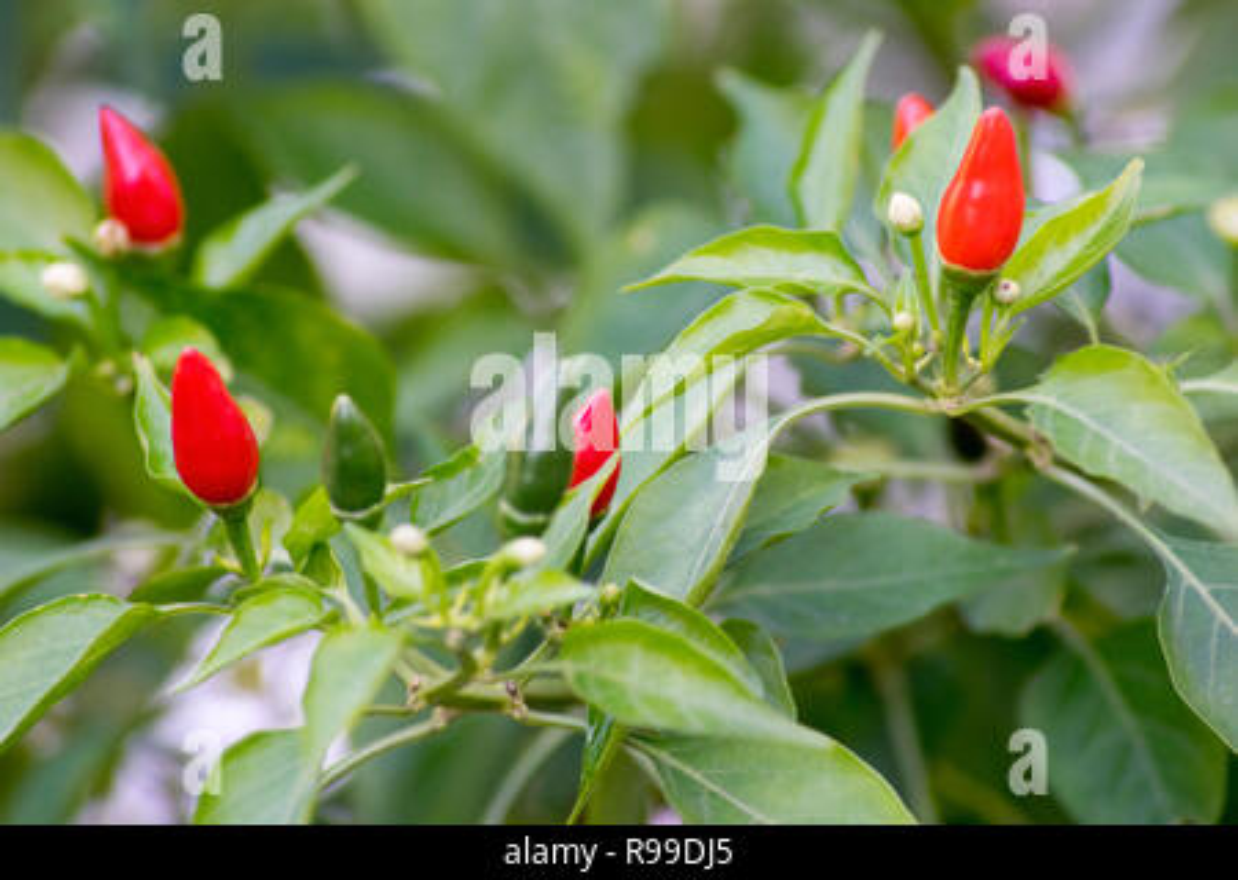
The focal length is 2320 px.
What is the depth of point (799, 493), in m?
0.348
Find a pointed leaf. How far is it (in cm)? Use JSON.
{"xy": [768, 262], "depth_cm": 33.6}
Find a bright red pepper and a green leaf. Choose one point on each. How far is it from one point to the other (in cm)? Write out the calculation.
Bright red pepper: at (983, 199), depth ≈ 32.1 cm
Green leaf: at (865, 576), depth ≈ 38.2 cm
Gap across the image ≈ 5.7 cm
Depth gap = 38.2 - 32.1 = 6.1 cm
Total distance = √(gap across the image² + depth gap²) = √(5.7² + 6.1²) = 8.3 cm
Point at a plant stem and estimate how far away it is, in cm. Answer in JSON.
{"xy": [956, 334], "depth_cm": 33.4}
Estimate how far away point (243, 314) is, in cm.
40.1
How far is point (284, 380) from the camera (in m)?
0.409
